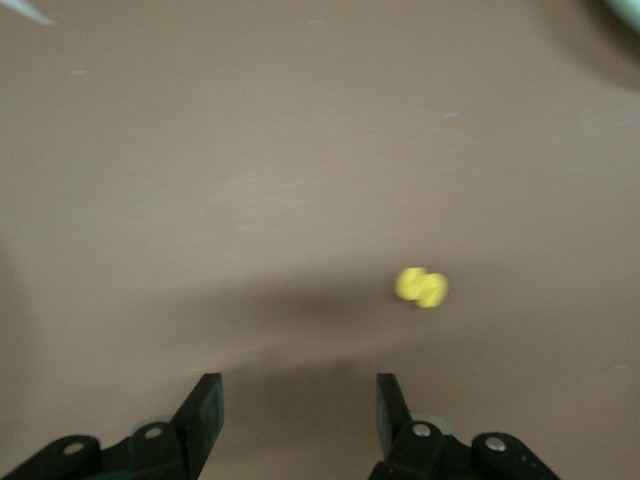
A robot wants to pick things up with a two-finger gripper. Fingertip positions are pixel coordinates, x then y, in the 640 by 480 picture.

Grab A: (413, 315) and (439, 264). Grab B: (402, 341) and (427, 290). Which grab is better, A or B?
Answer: A

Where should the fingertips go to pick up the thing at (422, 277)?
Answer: [[408, 319], [434, 255]]

